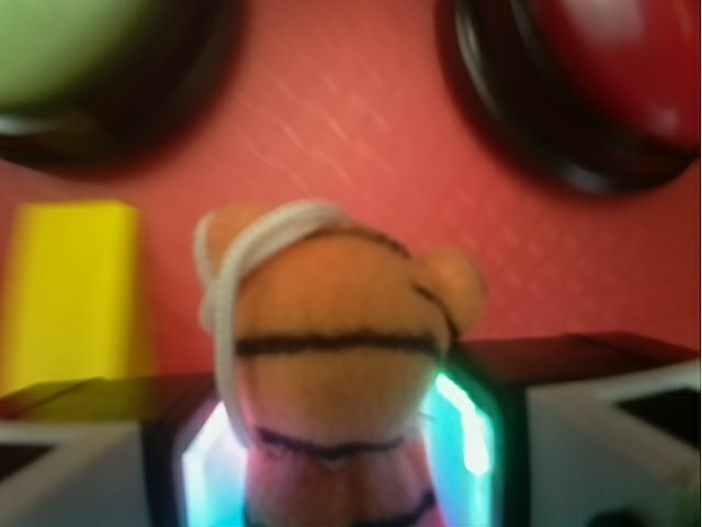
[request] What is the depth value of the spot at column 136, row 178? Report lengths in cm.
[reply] Maybe 10.5 cm.
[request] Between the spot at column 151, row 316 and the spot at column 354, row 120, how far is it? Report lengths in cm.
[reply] 8.4 cm
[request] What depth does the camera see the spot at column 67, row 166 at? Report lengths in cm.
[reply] 10.3 cm.
